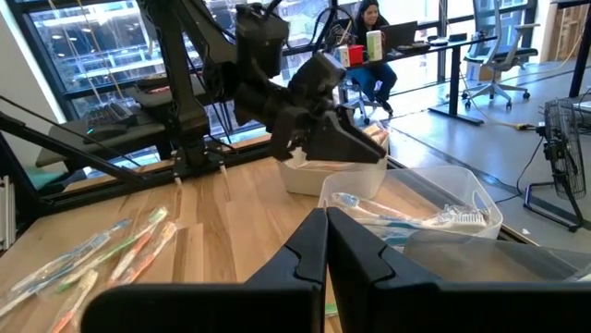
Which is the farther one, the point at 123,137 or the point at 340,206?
the point at 123,137

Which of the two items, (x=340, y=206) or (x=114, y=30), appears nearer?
(x=340, y=206)

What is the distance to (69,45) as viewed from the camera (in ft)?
9.937

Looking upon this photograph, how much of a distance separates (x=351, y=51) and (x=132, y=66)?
2.443 m

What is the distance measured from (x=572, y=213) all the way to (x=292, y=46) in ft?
9.986

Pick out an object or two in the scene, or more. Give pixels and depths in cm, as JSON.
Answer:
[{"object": "seated person", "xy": [385, 80], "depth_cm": 307.0}]

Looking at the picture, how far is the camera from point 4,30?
257.7cm

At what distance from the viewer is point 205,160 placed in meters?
0.727

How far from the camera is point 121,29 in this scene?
10.316ft

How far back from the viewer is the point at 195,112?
65.6 centimetres

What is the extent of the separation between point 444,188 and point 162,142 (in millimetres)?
861

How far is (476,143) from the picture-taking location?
254.9 cm

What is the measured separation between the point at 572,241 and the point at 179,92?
71.54 inches

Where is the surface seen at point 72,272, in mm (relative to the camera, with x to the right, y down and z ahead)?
(-346, 160, 450)

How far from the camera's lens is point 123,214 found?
60.6 centimetres

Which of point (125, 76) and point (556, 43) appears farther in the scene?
point (556, 43)

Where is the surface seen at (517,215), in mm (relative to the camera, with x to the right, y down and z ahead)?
(1198, 269, 1656)

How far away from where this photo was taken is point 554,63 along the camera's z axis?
4160 mm
